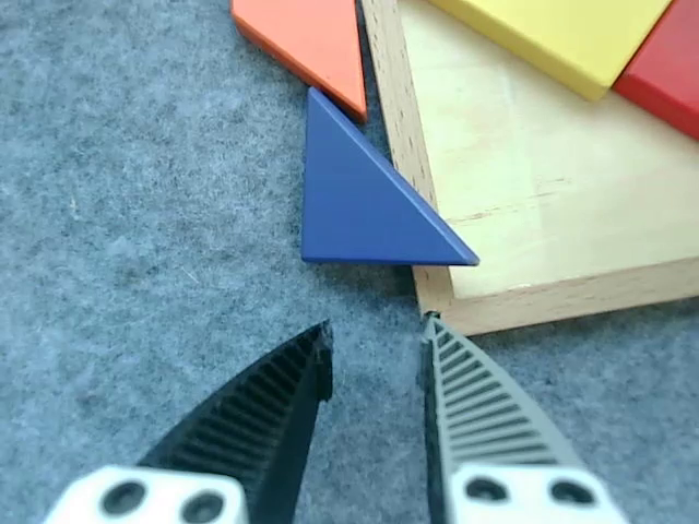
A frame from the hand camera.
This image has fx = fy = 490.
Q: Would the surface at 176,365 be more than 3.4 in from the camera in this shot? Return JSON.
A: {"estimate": true}
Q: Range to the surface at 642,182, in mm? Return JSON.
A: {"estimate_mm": 130}
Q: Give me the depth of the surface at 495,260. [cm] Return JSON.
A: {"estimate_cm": 13.2}
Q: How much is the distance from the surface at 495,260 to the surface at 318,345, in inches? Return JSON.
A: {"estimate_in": 2.1}
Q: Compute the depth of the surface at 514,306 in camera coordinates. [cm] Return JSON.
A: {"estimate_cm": 12.4}
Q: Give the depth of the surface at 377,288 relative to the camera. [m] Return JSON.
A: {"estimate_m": 0.136}
